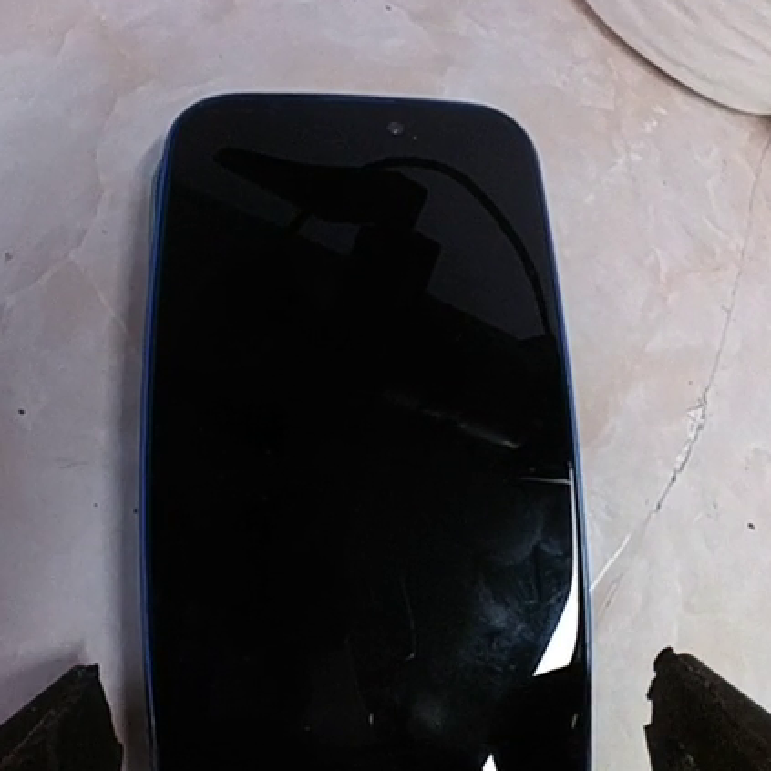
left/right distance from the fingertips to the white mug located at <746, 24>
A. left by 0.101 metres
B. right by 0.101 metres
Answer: B
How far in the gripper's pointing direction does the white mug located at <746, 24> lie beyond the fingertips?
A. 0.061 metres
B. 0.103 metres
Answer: B
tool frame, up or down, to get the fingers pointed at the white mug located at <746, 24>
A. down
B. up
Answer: B
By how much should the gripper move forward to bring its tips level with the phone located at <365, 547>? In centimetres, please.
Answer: 1.8 centimetres
